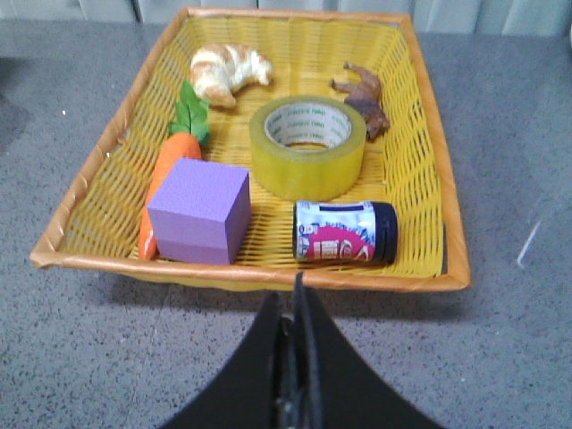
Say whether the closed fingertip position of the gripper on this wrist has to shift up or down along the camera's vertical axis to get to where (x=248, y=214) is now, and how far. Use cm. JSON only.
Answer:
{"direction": "up", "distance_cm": 2.4}

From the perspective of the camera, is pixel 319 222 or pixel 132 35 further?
pixel 132 35

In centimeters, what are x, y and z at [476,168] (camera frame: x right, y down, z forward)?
(20.1, -3.7, 45.9)

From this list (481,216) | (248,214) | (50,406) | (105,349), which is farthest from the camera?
(481,216)

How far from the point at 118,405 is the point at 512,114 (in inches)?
20.06

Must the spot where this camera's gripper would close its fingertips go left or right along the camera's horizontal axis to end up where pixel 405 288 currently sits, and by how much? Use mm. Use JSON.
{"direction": "right", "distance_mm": 75}

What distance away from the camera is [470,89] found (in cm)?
57.1

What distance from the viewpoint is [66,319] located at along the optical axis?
0.334m

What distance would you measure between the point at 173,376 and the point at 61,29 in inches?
24.15

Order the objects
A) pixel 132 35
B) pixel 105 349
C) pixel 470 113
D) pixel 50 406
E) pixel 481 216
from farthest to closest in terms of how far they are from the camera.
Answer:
1. pixel 132 35
2. pixel 470 113
3. pixel 481 216
4. pixel 105 349
5. pixel 50 406

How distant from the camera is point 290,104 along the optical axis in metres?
0.440

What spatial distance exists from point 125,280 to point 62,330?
0.056m

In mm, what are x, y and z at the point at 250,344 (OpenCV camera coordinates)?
(-6, 27, 86)

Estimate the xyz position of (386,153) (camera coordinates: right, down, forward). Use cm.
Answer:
(10.7, -5.3, 45.7)

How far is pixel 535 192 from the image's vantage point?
0.434 m

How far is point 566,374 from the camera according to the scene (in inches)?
12.03

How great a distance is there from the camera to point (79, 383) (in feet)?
0.984

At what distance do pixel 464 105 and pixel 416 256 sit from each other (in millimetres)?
294

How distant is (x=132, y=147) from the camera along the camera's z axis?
0.411m

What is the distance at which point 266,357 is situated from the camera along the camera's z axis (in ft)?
0.263

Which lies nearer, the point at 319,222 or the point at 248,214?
the point at 319,222

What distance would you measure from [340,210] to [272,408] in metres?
0.276

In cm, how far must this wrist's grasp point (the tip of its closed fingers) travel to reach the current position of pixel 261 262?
24.3

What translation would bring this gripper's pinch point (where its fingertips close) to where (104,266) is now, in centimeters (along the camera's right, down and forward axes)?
(-11.8, 0.8, 16.7)

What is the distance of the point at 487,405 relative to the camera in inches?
11.44

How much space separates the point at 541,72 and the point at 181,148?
50.1 cm
